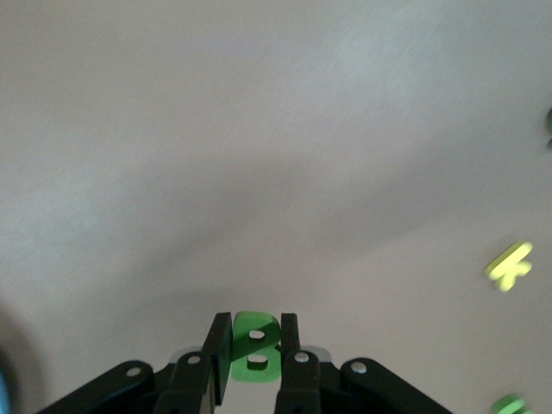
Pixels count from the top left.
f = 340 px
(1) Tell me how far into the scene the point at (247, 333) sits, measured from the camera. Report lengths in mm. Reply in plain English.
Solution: From the lens, the point at (247, 333) is about 154 mm away.
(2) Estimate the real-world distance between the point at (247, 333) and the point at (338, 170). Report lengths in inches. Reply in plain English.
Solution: The direct distance between the point at (247, 333) and the point at (338, 170) works out to 5.4 in.
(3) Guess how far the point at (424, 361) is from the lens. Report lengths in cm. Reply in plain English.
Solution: The point at (424, 361) sits 27.6 cm from the camera.
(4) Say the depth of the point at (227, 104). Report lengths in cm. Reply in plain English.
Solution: The range from the camera to the point at (227, 104) is 23.3 cm.
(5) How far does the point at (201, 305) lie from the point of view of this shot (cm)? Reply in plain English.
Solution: The camera sees the point at (201, 305) at a depth of 26.4 cm.
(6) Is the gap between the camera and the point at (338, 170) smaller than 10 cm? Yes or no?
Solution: No.
